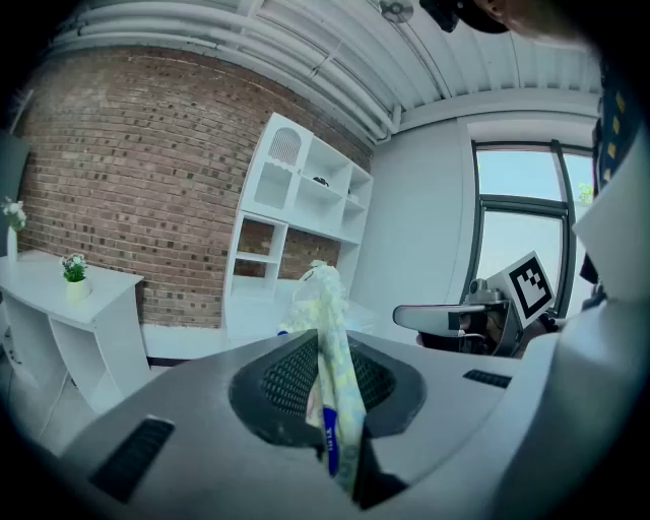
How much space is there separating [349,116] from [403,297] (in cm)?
187.1

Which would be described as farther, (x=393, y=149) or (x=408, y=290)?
(x=393, y=149)

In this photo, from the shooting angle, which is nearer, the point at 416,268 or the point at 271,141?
the point at 271,141

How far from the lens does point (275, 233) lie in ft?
3.46

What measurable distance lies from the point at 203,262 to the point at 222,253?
153mm

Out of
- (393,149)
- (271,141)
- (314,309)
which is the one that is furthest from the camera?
(393,149)

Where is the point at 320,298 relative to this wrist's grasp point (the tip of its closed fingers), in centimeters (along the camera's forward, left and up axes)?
(0.7, 1.2, 2.2)

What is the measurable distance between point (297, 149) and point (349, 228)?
816mm

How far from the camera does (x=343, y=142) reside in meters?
1.47

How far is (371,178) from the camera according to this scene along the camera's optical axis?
1.33 m

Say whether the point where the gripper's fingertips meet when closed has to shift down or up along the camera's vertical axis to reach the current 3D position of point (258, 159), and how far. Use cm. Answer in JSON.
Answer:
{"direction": "up", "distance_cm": 60.4}

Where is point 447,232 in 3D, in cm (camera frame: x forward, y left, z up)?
(108.3, -102.9, 21.3)

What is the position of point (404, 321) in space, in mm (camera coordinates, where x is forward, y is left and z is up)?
(169, -98, -79)

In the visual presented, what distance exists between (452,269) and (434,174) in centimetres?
92.0

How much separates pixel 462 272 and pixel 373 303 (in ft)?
2.80

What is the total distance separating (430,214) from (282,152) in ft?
4.23

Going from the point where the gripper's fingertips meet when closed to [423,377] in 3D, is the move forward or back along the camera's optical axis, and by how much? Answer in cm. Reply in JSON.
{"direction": "back", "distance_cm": 6.3}

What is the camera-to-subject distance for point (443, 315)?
13.4 cm

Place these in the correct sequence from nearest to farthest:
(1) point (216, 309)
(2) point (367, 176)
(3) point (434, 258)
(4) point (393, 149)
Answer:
1. (1) point (216, 309)
2. (3) point (434, 258)
3. (2) point (367, 176)
4. (4) point (393, 149)

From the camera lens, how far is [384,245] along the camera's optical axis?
4.884 ft

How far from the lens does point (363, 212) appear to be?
1.36m

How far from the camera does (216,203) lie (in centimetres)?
90.7

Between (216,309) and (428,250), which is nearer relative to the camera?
(216,309)

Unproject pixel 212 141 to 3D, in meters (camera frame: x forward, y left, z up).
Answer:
(0.782, 0.790, 0.817)

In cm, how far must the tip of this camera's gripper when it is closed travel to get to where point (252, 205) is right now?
85.1

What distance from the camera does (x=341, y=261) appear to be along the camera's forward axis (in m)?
1.51

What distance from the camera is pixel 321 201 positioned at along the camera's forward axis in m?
1.33
